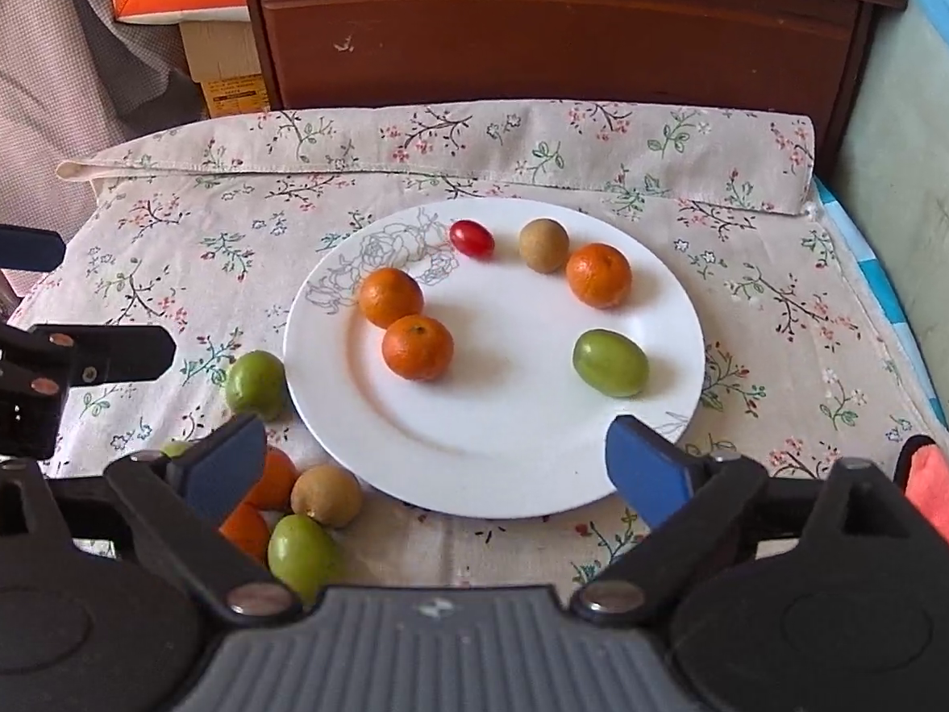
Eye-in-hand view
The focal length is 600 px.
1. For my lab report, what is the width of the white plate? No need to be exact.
199mm
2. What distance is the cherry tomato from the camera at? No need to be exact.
328mm
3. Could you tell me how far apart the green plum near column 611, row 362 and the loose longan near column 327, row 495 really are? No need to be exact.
131mm
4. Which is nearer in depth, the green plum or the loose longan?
The loose longan
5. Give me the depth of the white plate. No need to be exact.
237mm
